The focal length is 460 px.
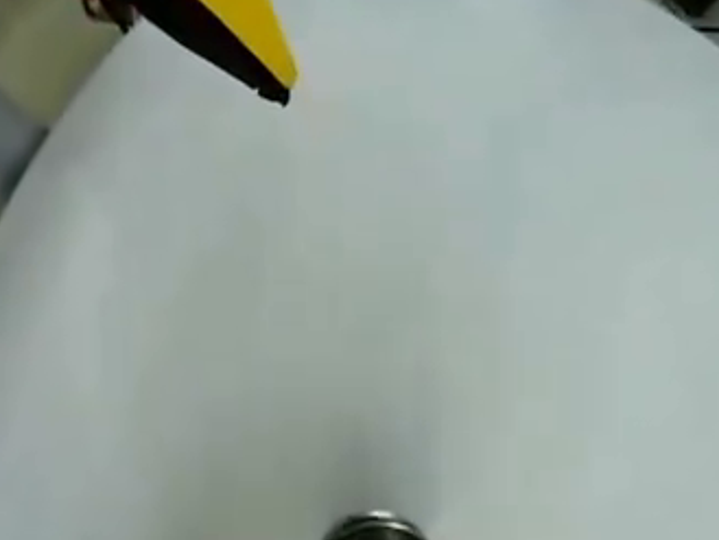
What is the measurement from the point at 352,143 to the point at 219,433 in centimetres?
12.4

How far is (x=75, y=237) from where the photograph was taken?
0.17 meters

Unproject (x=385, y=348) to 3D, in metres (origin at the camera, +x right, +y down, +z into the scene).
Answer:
(0.009, 0.027, 0.158)

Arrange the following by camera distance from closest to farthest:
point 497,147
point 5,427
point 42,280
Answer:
point 5,427, point 42,280, point 497,147

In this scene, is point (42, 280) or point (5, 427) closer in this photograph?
point (5, 427)

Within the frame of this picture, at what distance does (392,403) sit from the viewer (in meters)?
0.15

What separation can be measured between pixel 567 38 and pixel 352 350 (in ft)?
0.72

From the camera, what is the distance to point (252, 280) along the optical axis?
0.539 ft

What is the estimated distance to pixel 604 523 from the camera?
0.453 feet

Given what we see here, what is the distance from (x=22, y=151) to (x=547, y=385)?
26.0 cm

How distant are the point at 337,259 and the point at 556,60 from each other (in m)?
0.17

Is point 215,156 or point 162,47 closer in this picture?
point 215,156

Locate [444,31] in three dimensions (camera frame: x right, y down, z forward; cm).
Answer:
(4.3, -12.8, 21.9)

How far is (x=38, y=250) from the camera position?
0.17 m

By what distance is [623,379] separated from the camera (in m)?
0.16

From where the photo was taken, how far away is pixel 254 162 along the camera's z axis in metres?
0.18

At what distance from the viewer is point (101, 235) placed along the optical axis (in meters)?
0.17

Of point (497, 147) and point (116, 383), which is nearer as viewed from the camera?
point (116, 383)

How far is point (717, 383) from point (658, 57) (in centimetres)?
21.0

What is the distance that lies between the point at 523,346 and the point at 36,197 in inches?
8.59

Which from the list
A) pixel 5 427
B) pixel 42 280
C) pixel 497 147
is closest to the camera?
pixel 5 427

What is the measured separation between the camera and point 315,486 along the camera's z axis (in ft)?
0.46

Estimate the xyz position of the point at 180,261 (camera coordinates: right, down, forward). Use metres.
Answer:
(-0.067, -0.005, 0.166)
